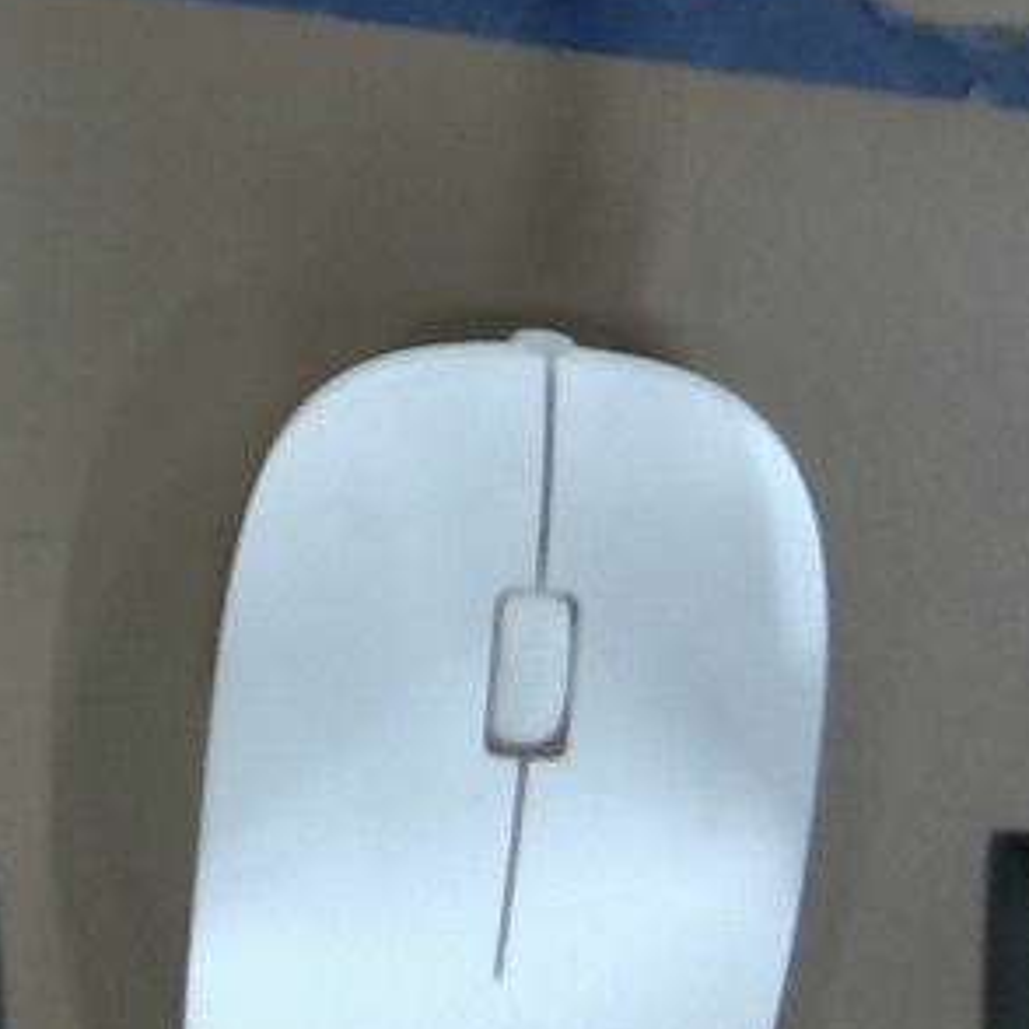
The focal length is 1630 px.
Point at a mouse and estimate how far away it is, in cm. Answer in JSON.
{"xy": [519, 666], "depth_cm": 14.6}
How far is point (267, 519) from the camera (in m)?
0.146
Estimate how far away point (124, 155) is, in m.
0.151
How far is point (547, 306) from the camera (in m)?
0.157
